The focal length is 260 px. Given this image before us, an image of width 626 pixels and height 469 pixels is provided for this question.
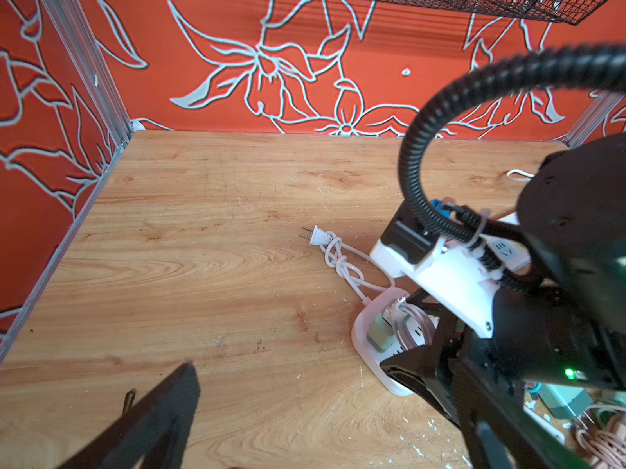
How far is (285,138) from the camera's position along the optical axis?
24.02 inches

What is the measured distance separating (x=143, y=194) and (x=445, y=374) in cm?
50.5

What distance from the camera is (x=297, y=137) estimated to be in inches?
24.29

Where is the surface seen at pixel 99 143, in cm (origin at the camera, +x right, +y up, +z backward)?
(-42.9, 17.3, -54.7)

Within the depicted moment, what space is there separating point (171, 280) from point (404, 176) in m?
0.366

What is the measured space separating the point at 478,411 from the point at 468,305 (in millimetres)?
99

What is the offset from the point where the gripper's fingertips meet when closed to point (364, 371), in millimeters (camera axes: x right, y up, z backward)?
(60, -106, -225)

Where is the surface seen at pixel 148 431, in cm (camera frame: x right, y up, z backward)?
(-4.3, -4.9, -7.4)

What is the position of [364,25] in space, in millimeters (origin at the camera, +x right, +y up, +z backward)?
(102, 387, -504)

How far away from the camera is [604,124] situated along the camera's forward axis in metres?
0.676

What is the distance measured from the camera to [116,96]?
21.82 inches

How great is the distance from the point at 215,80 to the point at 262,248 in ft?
1.215

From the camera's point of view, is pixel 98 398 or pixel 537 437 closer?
pixel 537 437

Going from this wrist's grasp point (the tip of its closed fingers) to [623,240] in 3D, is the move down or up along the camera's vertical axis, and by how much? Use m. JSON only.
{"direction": "up", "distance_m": 0.046}

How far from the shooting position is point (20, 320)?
1.226 feet

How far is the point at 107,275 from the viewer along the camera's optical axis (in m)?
0.373

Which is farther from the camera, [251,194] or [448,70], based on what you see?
[448,70]

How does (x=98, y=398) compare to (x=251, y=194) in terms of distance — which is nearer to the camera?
(x=98, y=398)

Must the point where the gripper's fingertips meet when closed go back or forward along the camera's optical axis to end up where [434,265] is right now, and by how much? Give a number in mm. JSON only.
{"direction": "forward", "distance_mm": 67}

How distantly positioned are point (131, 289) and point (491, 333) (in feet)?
1.333

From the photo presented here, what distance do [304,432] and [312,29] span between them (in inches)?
23.95

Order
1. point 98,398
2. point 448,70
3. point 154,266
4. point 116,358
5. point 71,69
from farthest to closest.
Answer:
point 448,70 → point 71,69 → point 154,266 → point 116,358 → point 98,398

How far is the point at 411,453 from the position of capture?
276mm

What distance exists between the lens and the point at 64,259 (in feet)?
1.261

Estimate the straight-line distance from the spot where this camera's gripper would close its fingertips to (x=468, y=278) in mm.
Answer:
124

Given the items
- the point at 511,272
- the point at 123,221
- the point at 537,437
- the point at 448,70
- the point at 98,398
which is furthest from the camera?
the point at 448,70

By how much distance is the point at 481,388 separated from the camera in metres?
0.078
